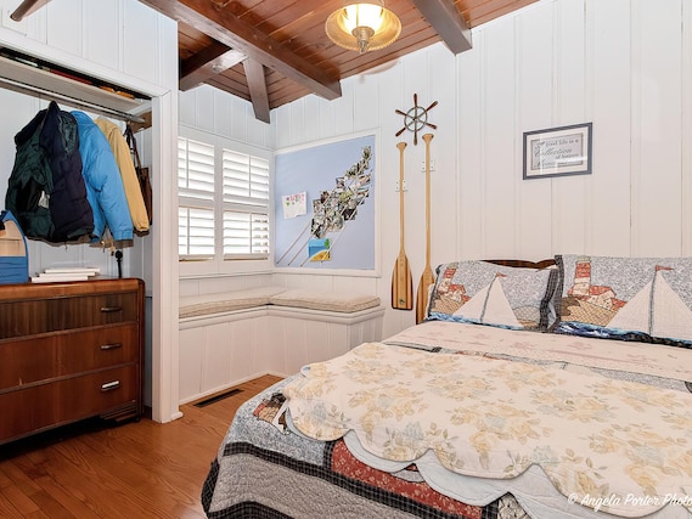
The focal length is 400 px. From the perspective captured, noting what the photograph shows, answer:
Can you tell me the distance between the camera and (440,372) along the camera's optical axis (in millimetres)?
1227

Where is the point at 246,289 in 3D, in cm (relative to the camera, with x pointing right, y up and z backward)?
(-92, -28, -370)

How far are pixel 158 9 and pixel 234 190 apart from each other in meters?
1.60

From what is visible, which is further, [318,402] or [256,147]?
[256,147]

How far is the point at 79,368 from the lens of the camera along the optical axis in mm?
2206

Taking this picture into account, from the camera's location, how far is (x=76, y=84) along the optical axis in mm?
2228

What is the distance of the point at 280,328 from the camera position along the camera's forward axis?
3.31m

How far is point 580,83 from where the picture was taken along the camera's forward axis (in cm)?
240

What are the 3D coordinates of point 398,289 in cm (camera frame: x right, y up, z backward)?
(41, -24, -311)

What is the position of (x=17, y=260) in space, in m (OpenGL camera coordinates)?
(-1.69, -0.01, -2.09)

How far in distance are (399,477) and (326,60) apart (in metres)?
3.05

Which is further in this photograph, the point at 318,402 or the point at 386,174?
the point at 386,174

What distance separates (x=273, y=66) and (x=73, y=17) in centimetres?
120

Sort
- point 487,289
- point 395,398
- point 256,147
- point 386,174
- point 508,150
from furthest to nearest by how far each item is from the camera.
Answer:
point 256,147 > point 386,174 > point 508,150 > point 487,289 > point 395,398

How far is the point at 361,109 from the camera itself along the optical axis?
3.35 meters

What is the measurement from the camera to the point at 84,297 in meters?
2.23

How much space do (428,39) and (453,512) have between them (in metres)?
2.99

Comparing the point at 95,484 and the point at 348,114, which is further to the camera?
the point at 348,114

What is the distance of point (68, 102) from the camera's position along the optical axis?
2.40 metres

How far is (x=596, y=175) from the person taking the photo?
2355mm

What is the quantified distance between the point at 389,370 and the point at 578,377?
55cm

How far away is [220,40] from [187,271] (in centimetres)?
173

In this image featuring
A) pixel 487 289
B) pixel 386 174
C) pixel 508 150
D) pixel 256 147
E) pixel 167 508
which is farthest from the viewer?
pixel 256 147
